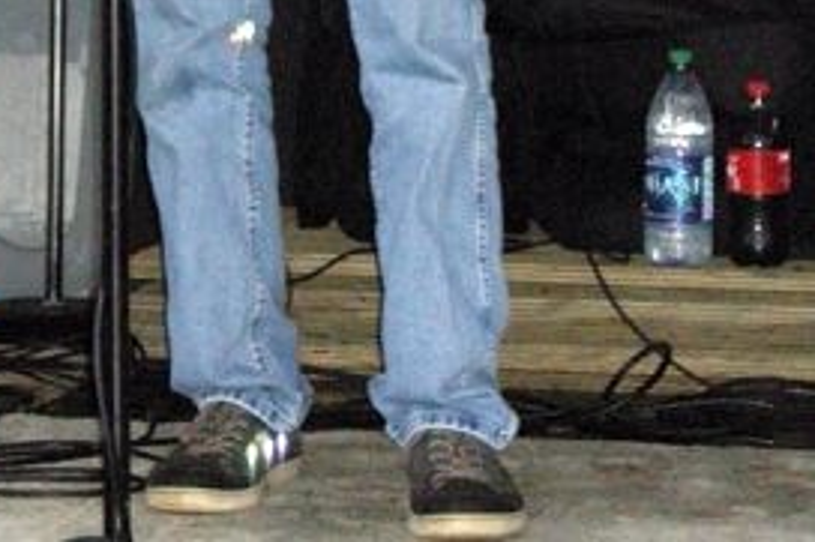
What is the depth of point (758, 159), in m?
7.30
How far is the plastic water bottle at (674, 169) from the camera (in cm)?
728.7
